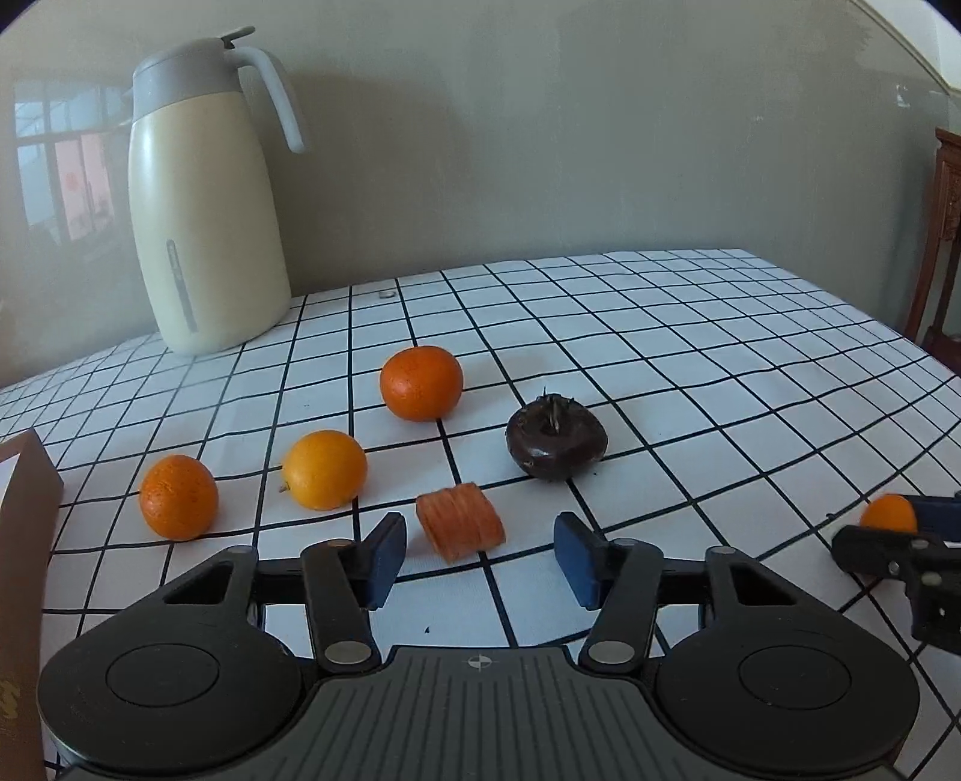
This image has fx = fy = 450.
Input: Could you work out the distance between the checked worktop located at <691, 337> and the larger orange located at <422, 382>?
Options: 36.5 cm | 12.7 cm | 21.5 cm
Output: 21.5 cm
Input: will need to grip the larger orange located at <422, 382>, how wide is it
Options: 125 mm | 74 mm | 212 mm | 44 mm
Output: 44 mm
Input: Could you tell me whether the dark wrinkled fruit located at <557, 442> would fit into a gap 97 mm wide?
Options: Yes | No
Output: Yes
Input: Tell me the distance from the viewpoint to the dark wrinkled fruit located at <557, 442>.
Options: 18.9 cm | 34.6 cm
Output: 18.9 cm
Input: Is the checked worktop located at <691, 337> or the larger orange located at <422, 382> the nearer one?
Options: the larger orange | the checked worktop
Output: the larger orange
